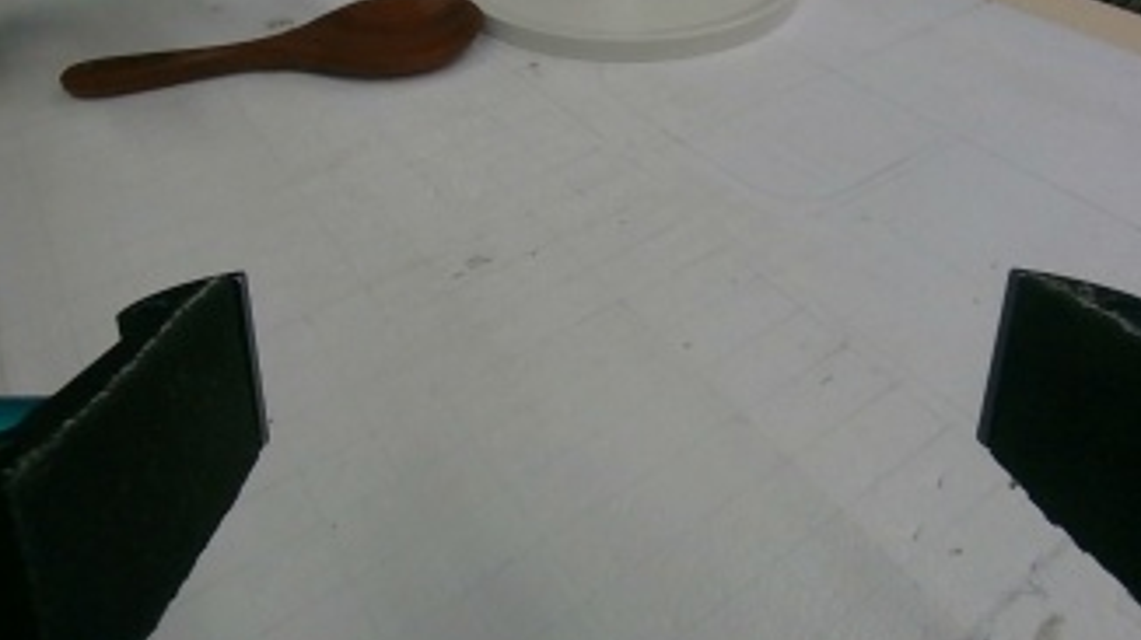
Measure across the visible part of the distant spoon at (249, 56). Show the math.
Real size ≈ 21.8 cm
Edge pixels: (61, 83), (484, 23)
Size in the image = √((484 - 61)² + (83 - 23)²) = 427 px
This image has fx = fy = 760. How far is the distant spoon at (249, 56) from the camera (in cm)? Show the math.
Depth = focal length · real size / size in the image = 760 · 21.8 / 427 = 38.8 cm
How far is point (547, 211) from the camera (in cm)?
30.3
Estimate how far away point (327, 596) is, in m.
0.195
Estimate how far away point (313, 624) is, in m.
0.190
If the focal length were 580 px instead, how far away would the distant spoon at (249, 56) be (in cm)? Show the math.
Depth = focal length · real size / size in the image = 580 · 21.8 / 427 = 29.6 cm
